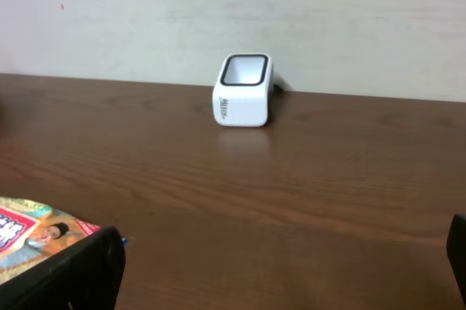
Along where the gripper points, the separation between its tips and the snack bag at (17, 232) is 16 centimeters.
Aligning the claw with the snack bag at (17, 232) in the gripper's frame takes 24 centimeters to the left and 13 centimeters down.
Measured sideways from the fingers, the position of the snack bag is 24 centimeters to the left.
